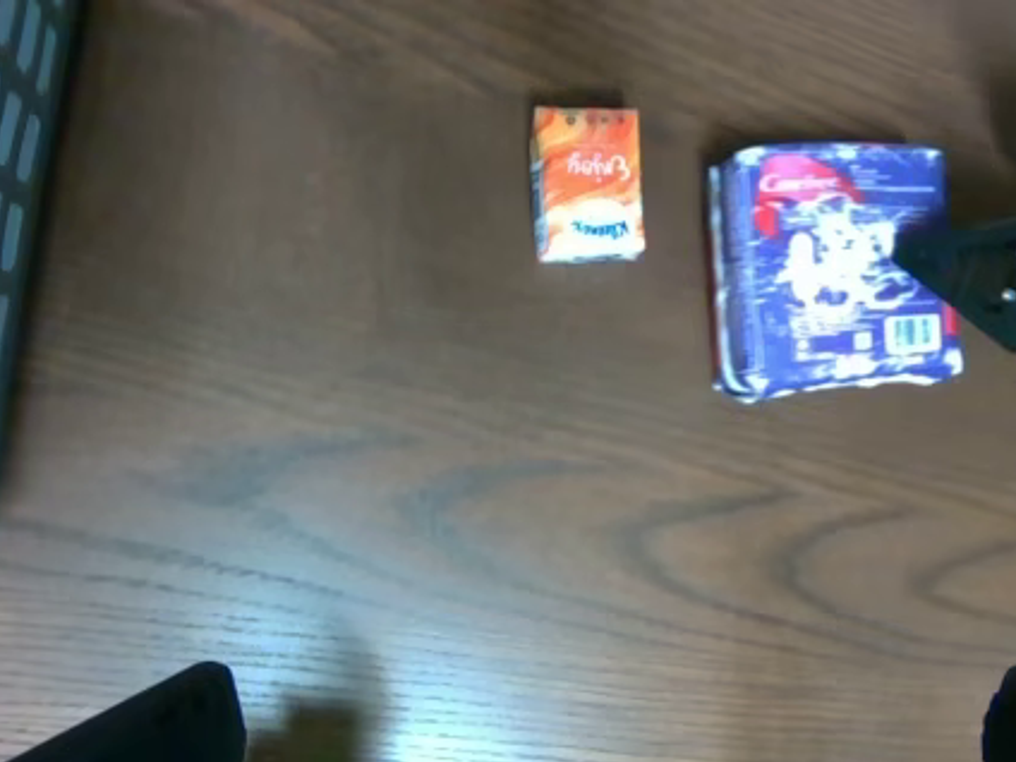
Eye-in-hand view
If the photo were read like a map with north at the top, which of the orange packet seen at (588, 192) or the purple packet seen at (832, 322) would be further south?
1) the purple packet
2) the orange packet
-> 1
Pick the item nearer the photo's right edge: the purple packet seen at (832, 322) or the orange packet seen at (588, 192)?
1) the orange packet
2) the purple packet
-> 2
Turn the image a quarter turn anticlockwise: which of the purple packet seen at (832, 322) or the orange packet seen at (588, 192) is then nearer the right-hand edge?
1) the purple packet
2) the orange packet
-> 1
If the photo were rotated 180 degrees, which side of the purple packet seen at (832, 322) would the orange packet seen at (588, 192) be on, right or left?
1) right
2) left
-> 1
